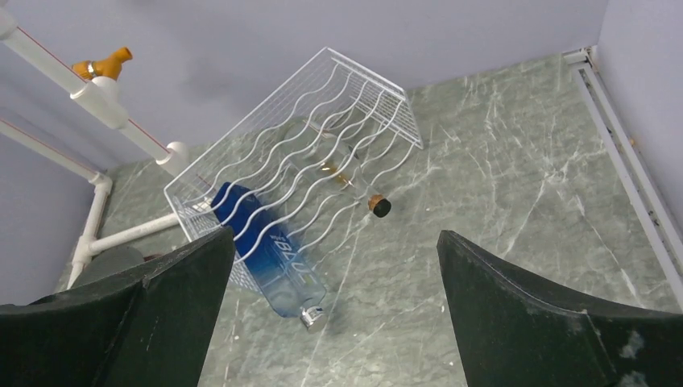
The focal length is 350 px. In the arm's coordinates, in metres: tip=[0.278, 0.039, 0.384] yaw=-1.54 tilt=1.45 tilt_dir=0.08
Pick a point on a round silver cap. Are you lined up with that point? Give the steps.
Round silver cap: pixel (314, 316)
Where the gripper would land if lowered straight down: (451, 355)
Offset right in the picture ≈ -0.164 m
Offset up in the picture ≈ 0.047 m
Picture right, in the arm's axes = (cos(yaw), sin(yaw)) = (cos(-1.54), sin(-1.54)) = (0.031, -1.000)
Picture up, in the arm's axes = (-sin(yaw), cos(yaw)) = (1.000, 0.031)
Move = offset right * picture right + offset up * picture up = -0.164 * (0.031, -1.000) + 0.047 * (1.000, 0.031) = (0.042, 0.165) m
Goal = tip + move = (0.278, 0.039) + (0.042, 0.165) = (0.320, 0.204) m
Distance to move = sqrt(0.042^2 + 0.165^2) = 0.170 m
Lined up (within 0.02 m)? 0.170 >= 0.02, so no
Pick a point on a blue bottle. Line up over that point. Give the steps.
Blue bottle: pixel (292, 289)
Where the gripper would land if lowered straight down: (451, 355)
Offset right in the picture ≈ -0.194 m
Offset up in the picture ≈ 0.083 m
Picture right, in the arm's axes = (cos(yaw), sin(yaw)) = (cos(-1.54), sin(-1.54)) = (0.031, -1.000)
Picture up, in the arm's axes = (-sin(yaw), cos(yaw)) = (1.000, 0.031)
Move = offset right * picture right + offset up * picture up = -0.194 * (0.031, -1.000) + 0.083 * (1.000, 0.031) = (0.077, 0.197) m
Goal = tip + move = (0.278, 0.039) + (0.077, 0.197) = (0.355, 0.236) m
Distance to move = sqrt(0.077^2 + 0.197^2) = 0.212 m
Lined up to begin with (within 0.02 m)? 0.212 >= 0.02, so no
